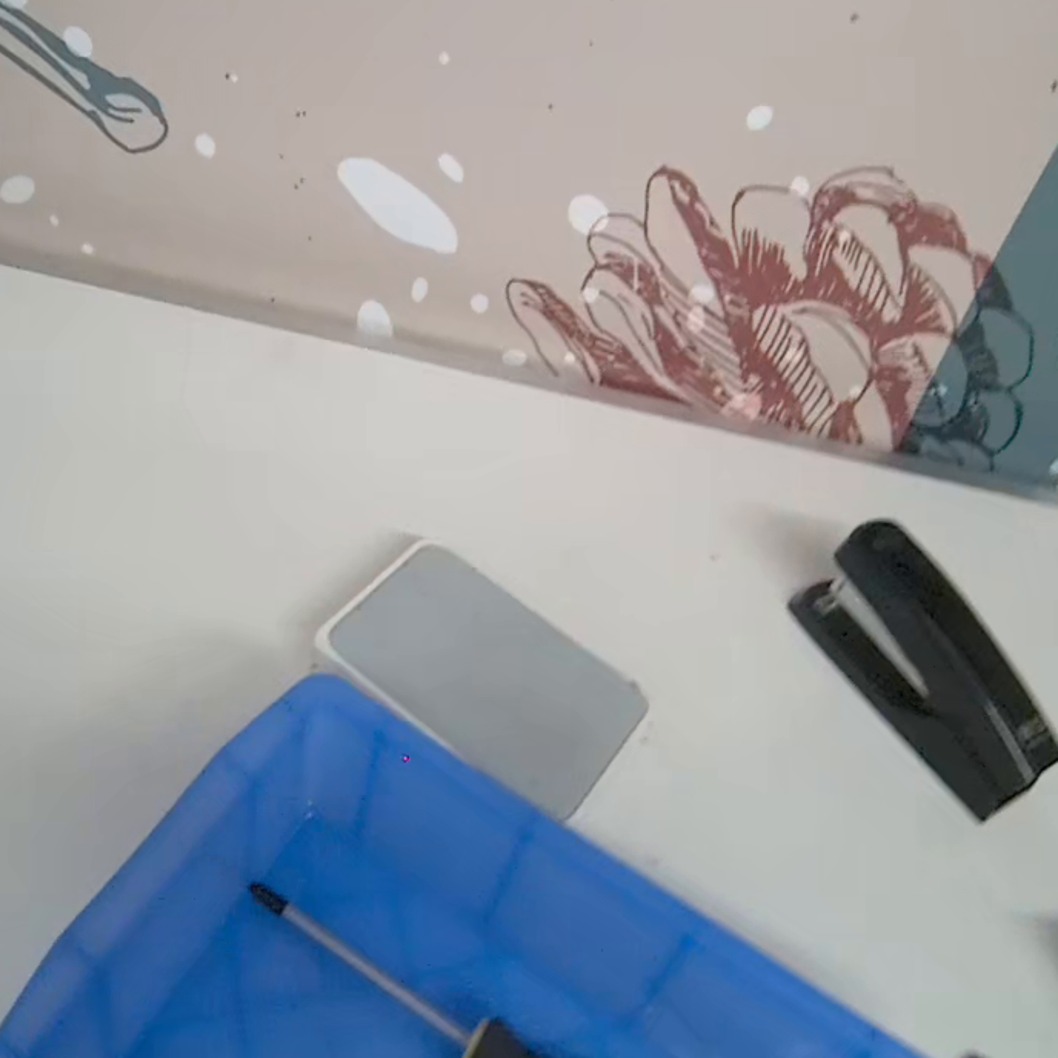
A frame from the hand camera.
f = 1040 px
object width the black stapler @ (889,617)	4.8 cm
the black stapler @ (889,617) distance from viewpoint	38.3 cm
